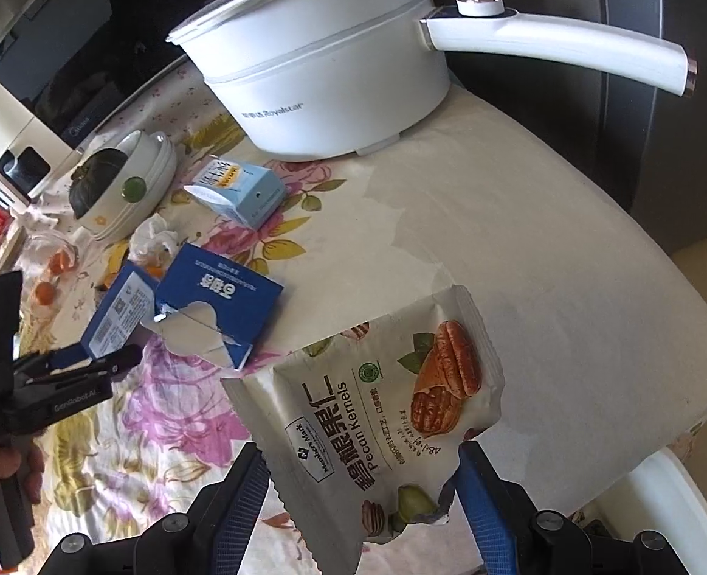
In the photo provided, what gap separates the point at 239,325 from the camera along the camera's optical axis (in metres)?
0.244

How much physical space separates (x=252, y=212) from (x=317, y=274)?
8.9 centimetres

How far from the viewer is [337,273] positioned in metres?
0.260

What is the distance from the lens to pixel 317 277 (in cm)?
26.6

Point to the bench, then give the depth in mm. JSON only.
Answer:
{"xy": [574, 266], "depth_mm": 198}

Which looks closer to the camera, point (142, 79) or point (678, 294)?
point (678, 294)

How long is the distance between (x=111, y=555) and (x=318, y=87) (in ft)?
0.960

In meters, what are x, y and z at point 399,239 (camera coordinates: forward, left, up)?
(0.256, -0.031, 0.033)

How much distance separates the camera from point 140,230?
35.2 centimetres

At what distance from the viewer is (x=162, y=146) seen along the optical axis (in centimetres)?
41.4

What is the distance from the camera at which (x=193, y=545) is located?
6.2cm

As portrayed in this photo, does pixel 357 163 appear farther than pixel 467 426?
Yes

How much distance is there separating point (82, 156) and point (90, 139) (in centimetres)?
6.4

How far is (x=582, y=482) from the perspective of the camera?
0.450 feet

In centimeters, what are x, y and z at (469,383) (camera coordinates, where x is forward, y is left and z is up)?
(12.0, -3.9, -3.2)

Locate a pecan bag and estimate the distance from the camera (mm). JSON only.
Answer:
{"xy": [379, 406], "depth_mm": 116}

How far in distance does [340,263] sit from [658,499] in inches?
11.86

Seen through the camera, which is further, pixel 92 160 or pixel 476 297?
pixel 92 160

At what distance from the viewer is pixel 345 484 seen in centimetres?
11.0
